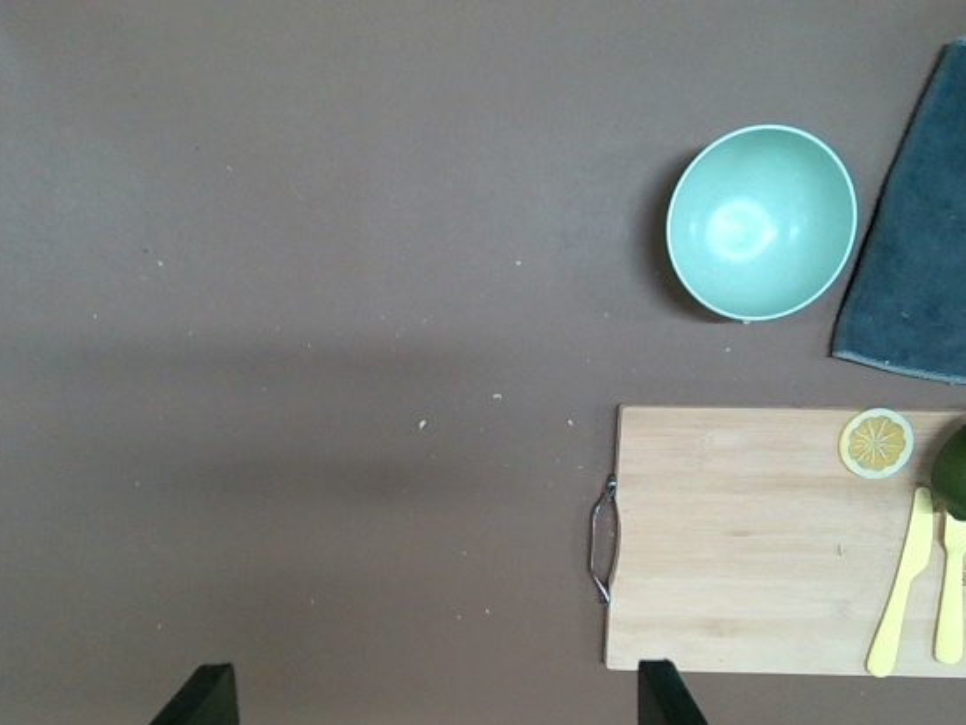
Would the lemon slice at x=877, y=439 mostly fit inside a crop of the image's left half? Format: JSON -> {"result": "no"}
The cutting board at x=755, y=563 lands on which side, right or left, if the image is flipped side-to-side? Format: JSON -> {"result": "left"}
